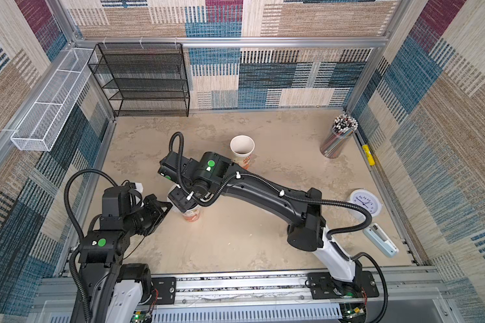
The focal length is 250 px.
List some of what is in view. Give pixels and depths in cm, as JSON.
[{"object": "black wire shelf rack", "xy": [138, 79], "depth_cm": 112.5}]
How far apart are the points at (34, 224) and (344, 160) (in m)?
1.139
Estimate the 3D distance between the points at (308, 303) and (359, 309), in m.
0.144
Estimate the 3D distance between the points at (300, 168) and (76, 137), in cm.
90.9
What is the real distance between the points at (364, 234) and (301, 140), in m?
0.433
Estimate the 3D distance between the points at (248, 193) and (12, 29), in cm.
77.3
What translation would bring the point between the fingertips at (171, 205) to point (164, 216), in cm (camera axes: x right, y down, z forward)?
-0.4, 0.7, -7.9
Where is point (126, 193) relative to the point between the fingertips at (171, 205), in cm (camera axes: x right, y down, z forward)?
-7.0, -7.5, -17.0
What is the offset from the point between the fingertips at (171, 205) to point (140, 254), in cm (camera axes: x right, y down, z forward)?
-11.9, 18.6, 7.8
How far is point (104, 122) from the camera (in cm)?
121.5
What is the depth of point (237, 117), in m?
1.211
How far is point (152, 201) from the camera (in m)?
0.650
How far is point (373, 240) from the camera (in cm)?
82.7
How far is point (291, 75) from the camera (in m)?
1.131
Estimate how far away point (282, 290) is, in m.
0.761
